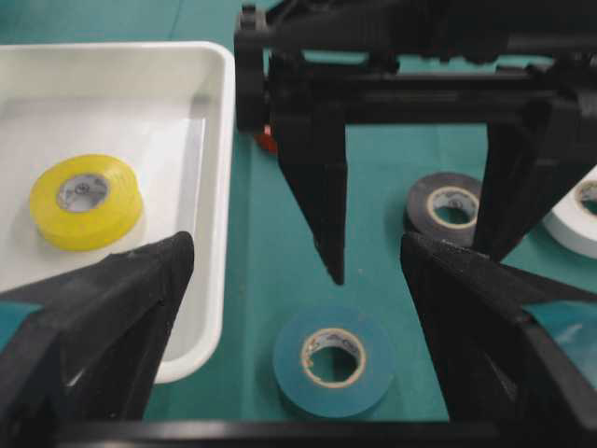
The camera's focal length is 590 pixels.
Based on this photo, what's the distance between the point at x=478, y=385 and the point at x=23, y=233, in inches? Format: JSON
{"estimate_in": 14.8}
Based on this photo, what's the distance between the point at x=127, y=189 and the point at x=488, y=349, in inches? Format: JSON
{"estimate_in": 13.8}
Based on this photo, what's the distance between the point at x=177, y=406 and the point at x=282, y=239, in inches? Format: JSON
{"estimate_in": 5.3}
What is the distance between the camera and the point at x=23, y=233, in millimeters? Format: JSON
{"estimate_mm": 421}
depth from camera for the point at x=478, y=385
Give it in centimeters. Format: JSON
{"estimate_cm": 12.6}
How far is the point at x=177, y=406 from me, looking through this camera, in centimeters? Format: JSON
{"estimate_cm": 34.8}
